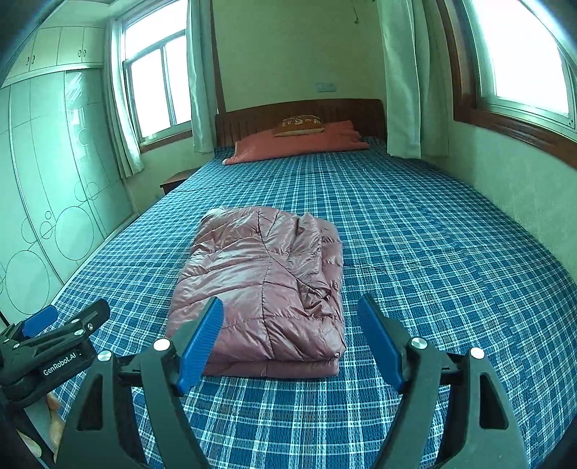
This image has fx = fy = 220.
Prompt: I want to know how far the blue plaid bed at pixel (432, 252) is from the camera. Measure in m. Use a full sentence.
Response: From the viewpoint of this photo, the blue plaid bed at pixel (432, 252) is 0.42 meters away.

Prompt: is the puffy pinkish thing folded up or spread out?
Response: it's folded up into a bundle.

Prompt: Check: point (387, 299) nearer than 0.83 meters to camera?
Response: yes

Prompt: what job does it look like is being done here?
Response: it looks like a padded garment is being folded on the bed with a pair of grippers.

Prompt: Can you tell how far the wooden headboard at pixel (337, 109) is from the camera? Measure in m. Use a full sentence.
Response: The wooden headboard at pixel (337, 109) appears at a camera distance of 1.64 meters.

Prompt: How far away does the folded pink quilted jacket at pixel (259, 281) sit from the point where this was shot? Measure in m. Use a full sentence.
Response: Looking through the camera, the folded pink quilted jacket at pixel (259, 281) is about 0.31 meters away.

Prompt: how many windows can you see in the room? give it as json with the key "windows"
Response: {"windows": 2}

